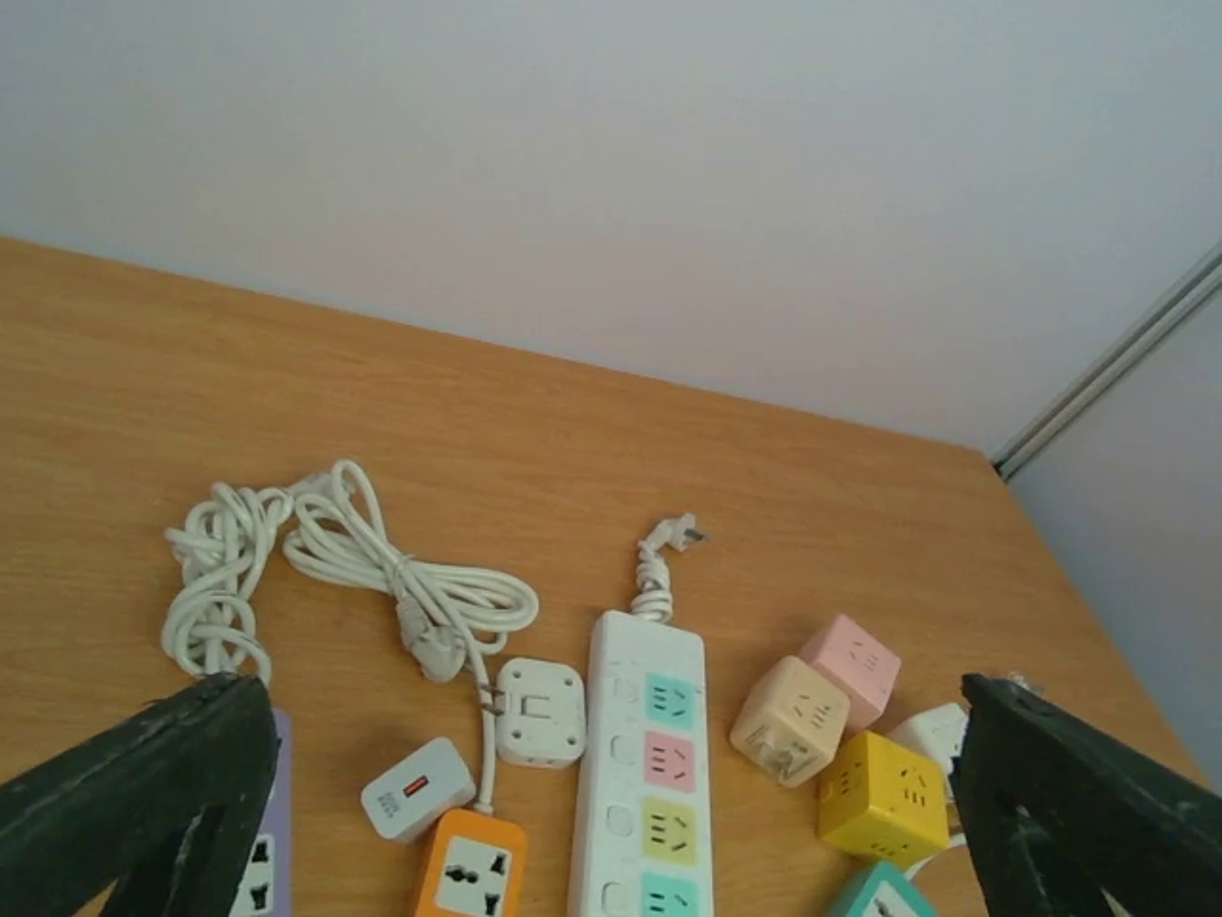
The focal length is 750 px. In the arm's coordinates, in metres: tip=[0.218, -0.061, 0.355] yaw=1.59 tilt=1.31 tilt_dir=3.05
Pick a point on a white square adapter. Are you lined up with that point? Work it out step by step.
White square adapter: pixel (430, 782)
Where the gripper would land if it went straight down: below the picture
Offset right in the picture: about 0.026 m
Offset up in the picture: about 0.117 m
Picture right, in the arm's axes = (cos(yaw), sin(yaw)) = (cos(1.59), sin(1.59)) = (-0.019, 1.000)
Picture up, in the arm's axes = (-sin(yaw), cos(yaw)) = (-1.000, -0.019)
Move = offset right * picture right + offset up * picture up = 0.026 * (-0.019, 1.000) + 0.117 * (-1.000, -0.019) = (-0.117, 0.024) m
New position = tip + move = (0.218, -0.061) + (-0.117, 0.024) = (0.101, -0.037) m
Length of the move = sqrt((-0.117)^2 + 0.024^2) = 0.119 m
Lined up (within 0.02 m)? 0.119 >= 0.02, so no
